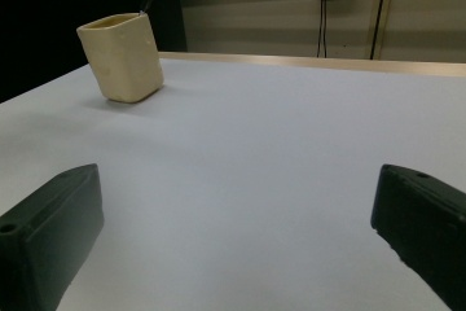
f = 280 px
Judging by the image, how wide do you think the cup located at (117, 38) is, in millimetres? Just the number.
96
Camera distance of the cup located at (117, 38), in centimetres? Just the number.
35.8
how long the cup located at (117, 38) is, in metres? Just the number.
0.139
